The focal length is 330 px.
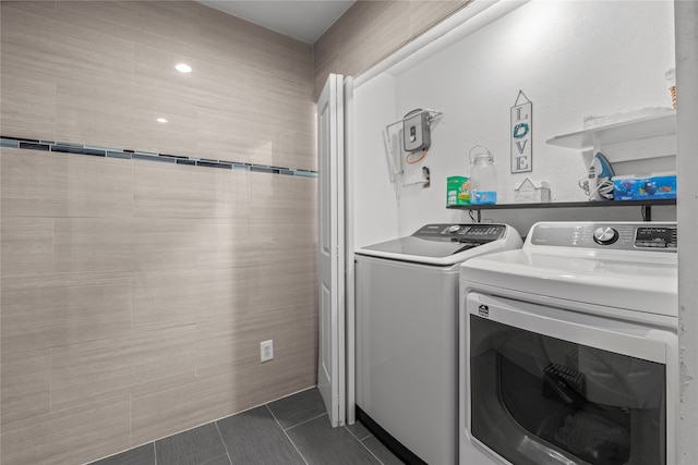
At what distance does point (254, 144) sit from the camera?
2172 mm

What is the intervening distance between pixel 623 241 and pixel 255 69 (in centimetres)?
218

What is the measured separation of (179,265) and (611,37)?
91.8 inches

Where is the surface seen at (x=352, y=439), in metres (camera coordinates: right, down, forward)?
(0.02, 1.11, 1.77)

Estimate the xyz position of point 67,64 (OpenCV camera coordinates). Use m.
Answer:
(-1.38, -0.82, 1.62)

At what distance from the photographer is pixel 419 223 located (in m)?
2.22

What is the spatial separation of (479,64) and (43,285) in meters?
2.50

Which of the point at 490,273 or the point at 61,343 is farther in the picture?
the point at 61,343

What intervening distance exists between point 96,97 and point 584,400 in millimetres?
2388

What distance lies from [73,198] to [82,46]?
76 centimetres

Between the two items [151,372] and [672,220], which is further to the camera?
[151,372]

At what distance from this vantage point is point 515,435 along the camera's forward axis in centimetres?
110

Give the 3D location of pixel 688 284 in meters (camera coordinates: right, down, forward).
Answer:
(0.34, 0.05, 0.33)

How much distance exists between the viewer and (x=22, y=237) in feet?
5.01

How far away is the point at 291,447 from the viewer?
174 cm

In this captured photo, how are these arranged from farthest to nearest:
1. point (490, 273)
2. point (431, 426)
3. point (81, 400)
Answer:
1. point (81, 400)
2. point (431, 426)
3. point (490, 273)

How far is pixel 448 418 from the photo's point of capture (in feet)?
4.31

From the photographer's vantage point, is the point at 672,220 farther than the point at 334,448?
No

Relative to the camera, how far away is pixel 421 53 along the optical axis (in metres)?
2.04

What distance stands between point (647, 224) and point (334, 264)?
1.33 metres

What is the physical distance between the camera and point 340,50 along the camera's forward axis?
2158 millimetres

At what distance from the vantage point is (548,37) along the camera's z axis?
5.08ft

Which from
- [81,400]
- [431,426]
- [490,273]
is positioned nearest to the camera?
[490,273]
